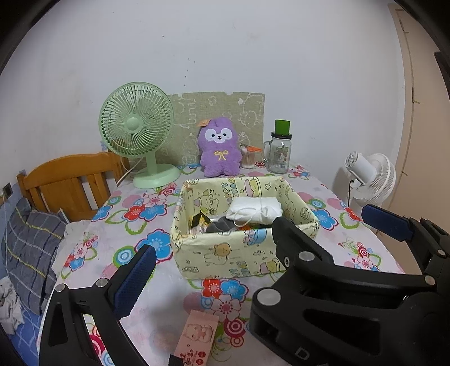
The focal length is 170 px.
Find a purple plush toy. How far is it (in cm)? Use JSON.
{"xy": [221, 148], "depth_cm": 54.2}
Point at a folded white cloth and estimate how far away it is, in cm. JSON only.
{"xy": [254, 210], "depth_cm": 26.3}
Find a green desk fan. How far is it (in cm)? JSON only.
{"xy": [138, 132], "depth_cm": 38.1}
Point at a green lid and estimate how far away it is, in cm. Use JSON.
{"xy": [282, 127], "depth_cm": 51.6}
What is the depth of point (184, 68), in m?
0.486
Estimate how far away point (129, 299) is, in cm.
6.8
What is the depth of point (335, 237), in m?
0.309
